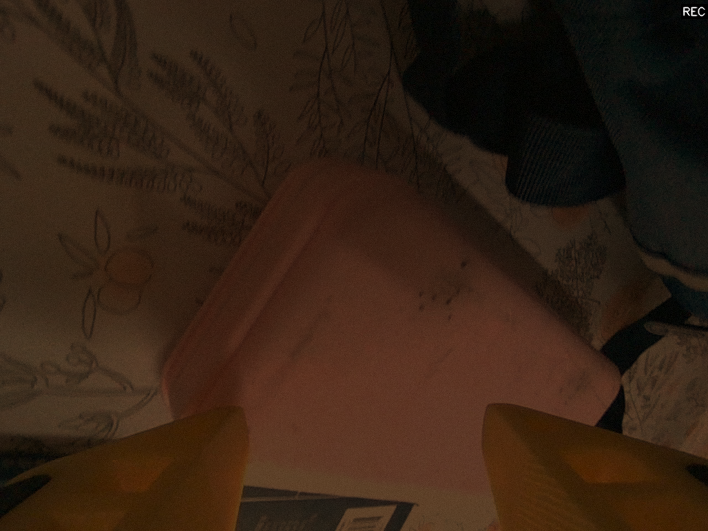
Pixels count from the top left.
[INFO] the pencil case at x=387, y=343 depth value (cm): 11
